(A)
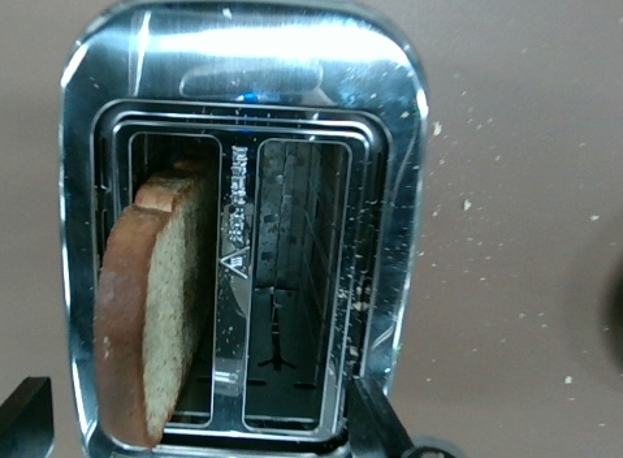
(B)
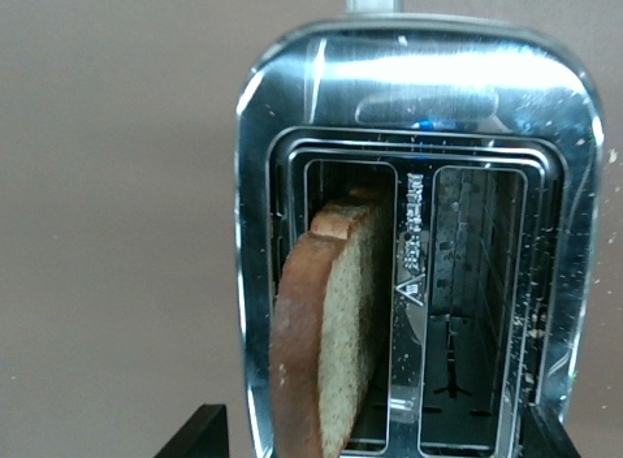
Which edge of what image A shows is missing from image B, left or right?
Right.
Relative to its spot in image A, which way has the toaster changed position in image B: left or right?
Right.
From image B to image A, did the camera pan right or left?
Right.
